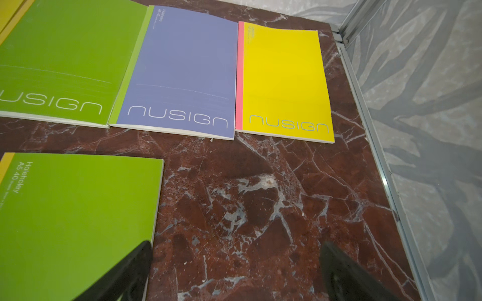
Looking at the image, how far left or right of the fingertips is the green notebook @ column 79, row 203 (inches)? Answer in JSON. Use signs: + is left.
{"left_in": 6}
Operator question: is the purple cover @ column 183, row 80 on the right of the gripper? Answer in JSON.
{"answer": false}
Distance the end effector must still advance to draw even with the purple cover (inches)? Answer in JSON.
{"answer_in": 7}
